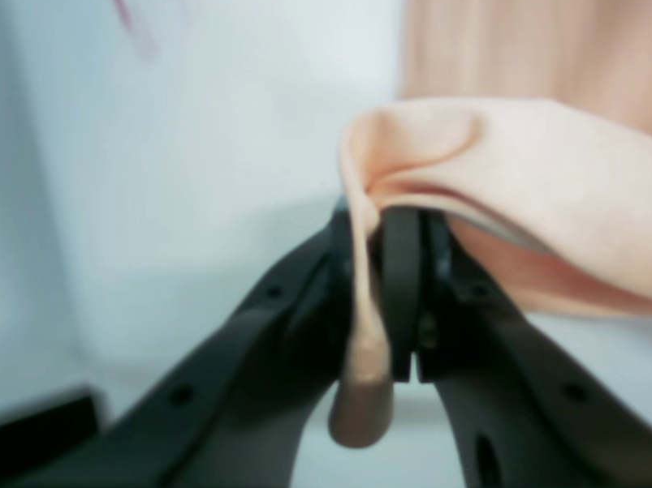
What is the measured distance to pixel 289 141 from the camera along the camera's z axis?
0.244 m

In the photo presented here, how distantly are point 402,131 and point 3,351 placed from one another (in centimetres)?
45.0

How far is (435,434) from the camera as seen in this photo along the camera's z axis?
199 millimetres

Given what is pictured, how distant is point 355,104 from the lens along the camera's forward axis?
212 millimetres

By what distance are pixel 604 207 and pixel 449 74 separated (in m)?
0.092

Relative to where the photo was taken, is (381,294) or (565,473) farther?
(381,294)

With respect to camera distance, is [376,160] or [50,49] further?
[50,49]

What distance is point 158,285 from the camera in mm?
318

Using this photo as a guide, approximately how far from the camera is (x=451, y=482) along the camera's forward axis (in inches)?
7.69

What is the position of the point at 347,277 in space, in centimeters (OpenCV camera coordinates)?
(0.5, 0.7, 9.2)

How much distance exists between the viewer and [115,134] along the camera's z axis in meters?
0.342

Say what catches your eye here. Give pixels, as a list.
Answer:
- T-shirt (586, 194)

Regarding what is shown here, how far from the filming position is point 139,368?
331 mm

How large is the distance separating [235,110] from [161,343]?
0.165m

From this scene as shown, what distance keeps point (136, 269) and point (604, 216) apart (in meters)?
0.301

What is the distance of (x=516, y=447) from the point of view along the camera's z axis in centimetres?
6.3

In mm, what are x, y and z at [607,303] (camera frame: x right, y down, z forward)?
(97, 21, 140)
